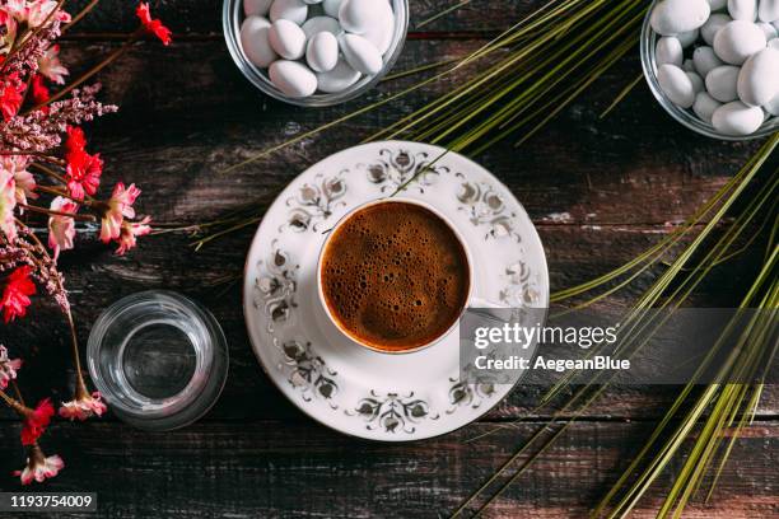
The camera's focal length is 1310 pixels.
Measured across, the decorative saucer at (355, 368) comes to 12 cm.
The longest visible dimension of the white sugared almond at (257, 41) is 2 cm.
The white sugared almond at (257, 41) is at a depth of 55 cm.
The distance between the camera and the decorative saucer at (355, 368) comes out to 54 cm.
